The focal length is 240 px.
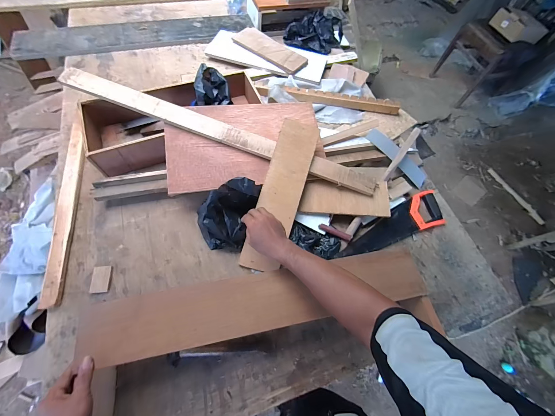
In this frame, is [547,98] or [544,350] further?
[547,98]

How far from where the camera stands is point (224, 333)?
0.524 meters

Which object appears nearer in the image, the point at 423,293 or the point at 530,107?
the point at 423,293

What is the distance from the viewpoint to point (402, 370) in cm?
30.0

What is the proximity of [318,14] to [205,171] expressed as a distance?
991 mm

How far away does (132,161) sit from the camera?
77.0cm

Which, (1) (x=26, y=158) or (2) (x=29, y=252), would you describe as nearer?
(2) (x=29, y=252)

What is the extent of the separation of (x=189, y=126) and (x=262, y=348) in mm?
636

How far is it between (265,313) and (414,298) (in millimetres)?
370

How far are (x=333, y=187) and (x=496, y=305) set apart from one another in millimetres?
573

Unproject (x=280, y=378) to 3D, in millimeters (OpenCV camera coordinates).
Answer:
(7, 409, 587)

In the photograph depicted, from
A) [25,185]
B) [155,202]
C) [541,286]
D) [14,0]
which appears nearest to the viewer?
[155,202]

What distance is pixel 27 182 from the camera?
1655 millimetres

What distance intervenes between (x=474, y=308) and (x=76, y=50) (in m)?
1.717

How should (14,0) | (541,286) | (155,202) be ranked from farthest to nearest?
(541,286) → (14,0) → (155,202)

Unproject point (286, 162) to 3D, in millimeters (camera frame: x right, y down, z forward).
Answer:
(26, -135, 724)

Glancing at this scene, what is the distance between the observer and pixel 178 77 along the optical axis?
39.75 inches

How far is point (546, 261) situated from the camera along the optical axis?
5.152 ft

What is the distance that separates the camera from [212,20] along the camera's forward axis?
3.910 feet

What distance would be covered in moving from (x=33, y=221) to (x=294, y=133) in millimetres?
966

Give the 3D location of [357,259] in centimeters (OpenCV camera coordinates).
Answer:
(20.3, 13.1, 62.2)

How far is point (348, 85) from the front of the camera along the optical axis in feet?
3.212

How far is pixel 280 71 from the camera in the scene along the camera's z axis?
40.43 inches
